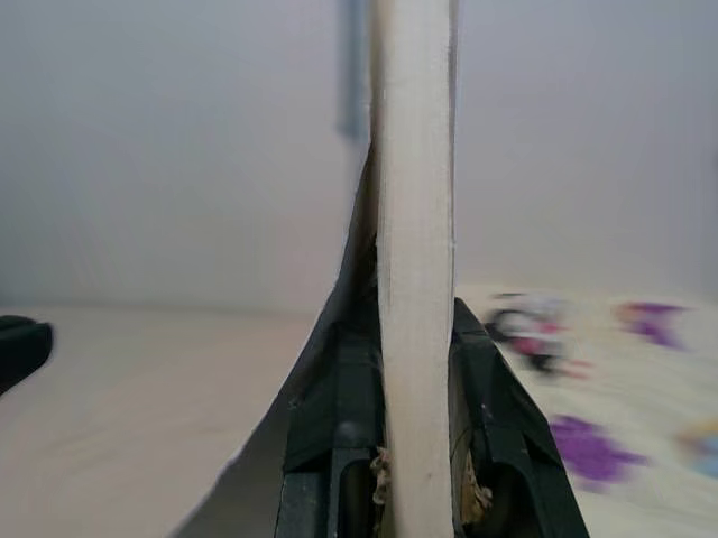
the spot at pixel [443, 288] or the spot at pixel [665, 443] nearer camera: the spot at pixel [443, 288]
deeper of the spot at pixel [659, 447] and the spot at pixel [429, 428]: the spot at pixel [659, 447]
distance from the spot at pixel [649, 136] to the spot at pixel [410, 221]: 95.2 cm
